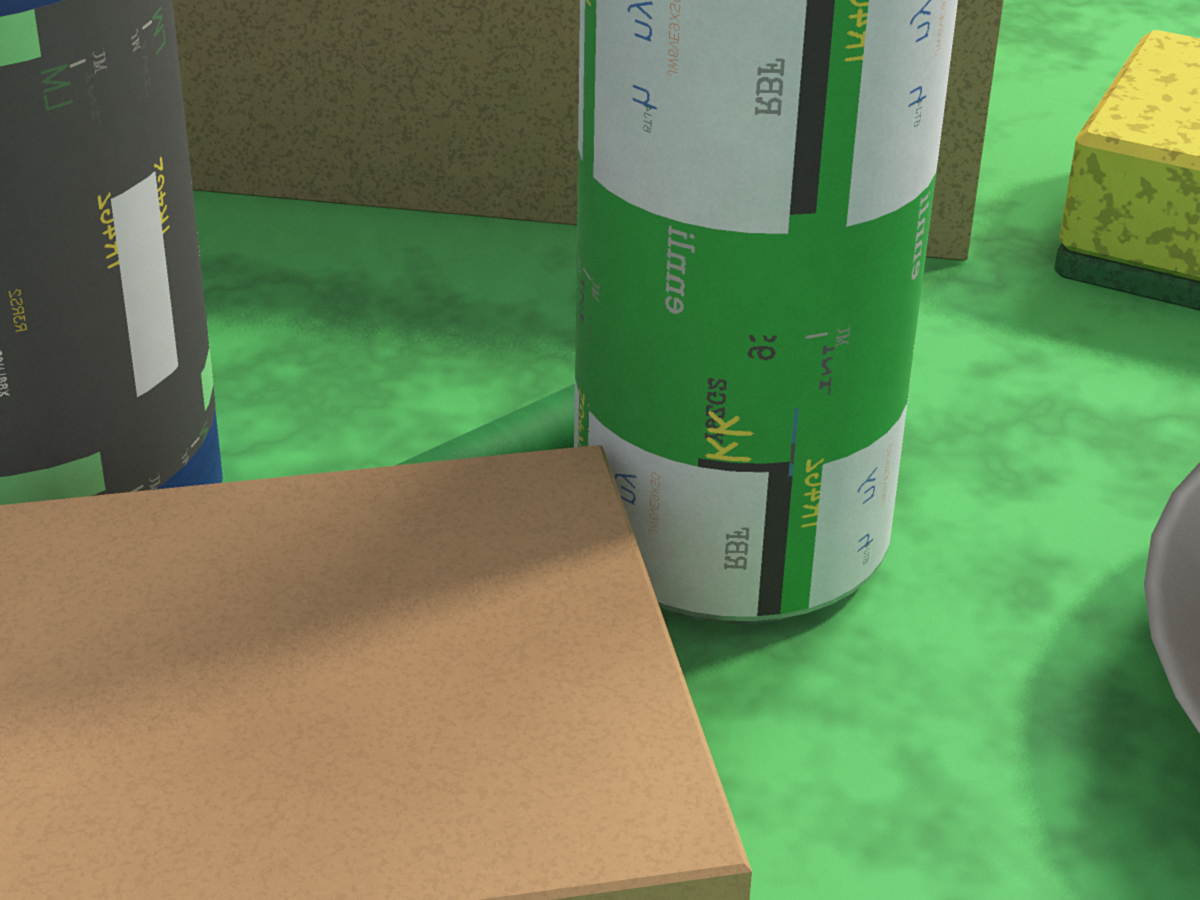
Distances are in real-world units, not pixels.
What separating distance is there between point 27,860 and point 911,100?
151mm

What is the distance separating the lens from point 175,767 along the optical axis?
258 millimetres

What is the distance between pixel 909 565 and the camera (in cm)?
34.3

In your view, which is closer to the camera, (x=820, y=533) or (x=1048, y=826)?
(x=1048, y=826)

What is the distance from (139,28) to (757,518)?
0.115m

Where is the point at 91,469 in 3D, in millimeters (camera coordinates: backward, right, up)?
(-319, -79, -3)

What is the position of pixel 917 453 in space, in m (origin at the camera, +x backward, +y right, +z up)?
(-0.370, 0.057, -0.001)

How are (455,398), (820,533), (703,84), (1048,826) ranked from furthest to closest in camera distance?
(455,398) > (820,533) > (1048,826) > (703,84)

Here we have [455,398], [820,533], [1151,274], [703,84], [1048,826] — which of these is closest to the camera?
[703,84]

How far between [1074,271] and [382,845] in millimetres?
226

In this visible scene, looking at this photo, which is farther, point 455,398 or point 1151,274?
point 1151,274

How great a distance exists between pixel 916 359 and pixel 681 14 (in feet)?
0.462

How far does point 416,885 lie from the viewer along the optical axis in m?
0.243

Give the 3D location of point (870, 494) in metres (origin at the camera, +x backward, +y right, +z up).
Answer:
(-0.321, 0.042, -0.007)

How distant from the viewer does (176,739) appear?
0.262 metres

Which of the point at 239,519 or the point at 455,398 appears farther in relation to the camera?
the point at 455,398

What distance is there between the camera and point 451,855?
24.7 centimetres

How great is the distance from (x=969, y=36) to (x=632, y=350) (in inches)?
5.21

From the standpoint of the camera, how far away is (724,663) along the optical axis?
0.322m

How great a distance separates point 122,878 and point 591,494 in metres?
0.095

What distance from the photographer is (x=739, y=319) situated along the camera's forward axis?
0.292 metres

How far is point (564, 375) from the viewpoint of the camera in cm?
38.8

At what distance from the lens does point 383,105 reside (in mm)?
425
